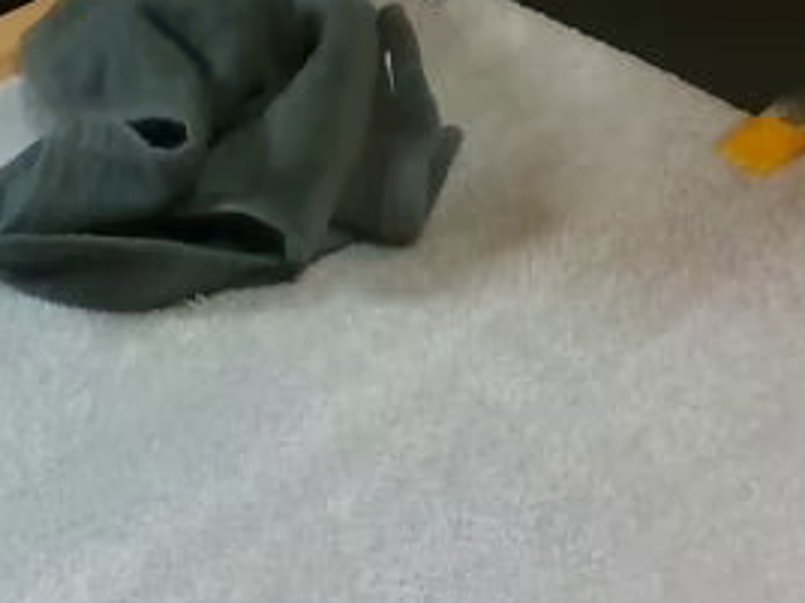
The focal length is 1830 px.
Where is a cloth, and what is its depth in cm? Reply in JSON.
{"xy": [241, 121], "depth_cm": 68.7}
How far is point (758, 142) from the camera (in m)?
0.72
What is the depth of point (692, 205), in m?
0.69
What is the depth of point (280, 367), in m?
0.60
